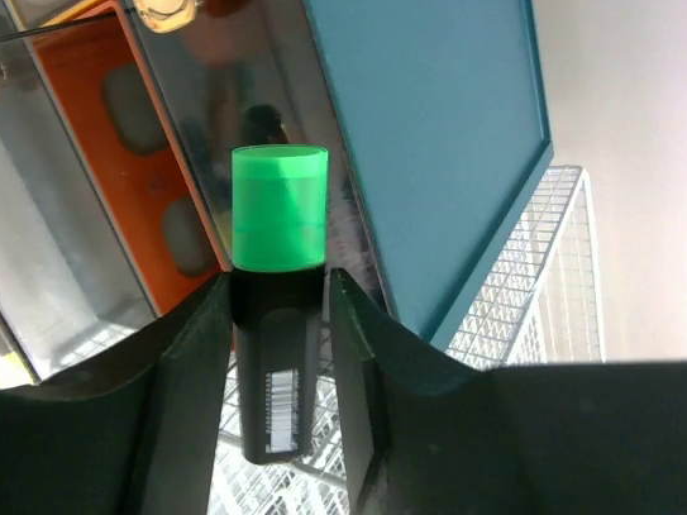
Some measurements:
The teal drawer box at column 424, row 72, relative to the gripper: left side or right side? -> Right.
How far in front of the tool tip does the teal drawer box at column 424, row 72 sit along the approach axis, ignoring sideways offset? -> Roughly 83 mm.
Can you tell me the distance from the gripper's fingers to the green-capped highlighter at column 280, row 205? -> Roughly 30 mm.
